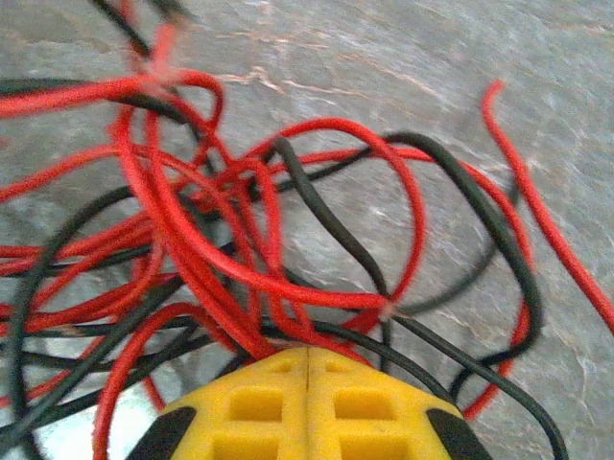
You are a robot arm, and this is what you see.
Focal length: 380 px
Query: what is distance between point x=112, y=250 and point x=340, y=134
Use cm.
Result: approximately 8.4 centimeters
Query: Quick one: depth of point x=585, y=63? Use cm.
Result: approximately 14.6 centimeters
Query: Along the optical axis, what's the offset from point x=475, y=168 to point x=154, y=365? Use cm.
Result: approximately -2.6 centimeters
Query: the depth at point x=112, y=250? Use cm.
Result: approximately 11.2 centimeters
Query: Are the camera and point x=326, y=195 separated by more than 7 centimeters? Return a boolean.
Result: true
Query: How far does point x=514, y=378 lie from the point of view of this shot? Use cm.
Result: approximately 12.2 centimeters
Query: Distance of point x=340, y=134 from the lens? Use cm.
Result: approximately 13.5 centimeters
